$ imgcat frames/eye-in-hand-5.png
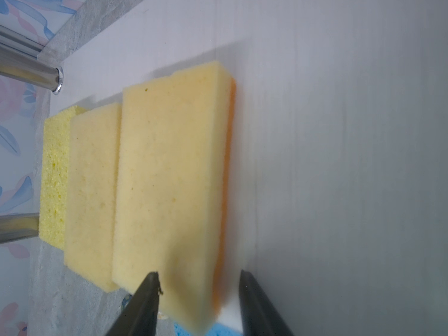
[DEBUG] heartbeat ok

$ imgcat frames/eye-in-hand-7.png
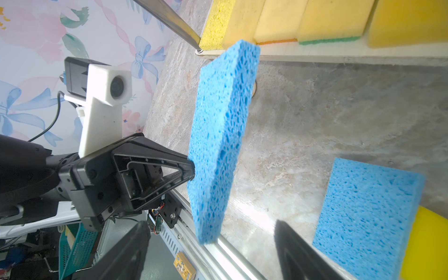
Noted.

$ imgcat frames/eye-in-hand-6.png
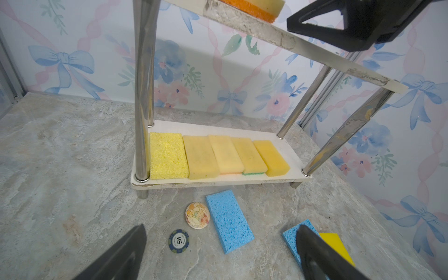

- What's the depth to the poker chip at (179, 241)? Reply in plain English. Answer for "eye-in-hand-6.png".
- I'd estimate 0.310m.
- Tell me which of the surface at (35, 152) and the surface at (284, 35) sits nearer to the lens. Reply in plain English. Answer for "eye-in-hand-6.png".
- The surface at (284, 35) is in front.
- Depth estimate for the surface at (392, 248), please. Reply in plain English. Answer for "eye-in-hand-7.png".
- The depth is 0.172m.
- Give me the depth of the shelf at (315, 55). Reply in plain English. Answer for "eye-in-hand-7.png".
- The depth is 0.225m.
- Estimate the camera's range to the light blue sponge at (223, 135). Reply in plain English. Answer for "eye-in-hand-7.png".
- Approximately 0.110m.
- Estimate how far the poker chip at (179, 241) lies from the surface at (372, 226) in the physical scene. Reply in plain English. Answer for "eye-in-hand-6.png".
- The distance is about 0.628m.
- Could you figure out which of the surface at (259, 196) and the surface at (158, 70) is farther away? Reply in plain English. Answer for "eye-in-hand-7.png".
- The surface at (158, 70) is further.
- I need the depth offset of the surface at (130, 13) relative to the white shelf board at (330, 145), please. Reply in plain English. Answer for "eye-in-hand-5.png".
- 0.069m behind.
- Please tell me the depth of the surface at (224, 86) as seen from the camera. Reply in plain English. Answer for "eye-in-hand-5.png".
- Close to 0.091m.
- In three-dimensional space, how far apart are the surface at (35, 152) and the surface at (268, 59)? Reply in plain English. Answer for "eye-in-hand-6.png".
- Estimated: 0.755m.
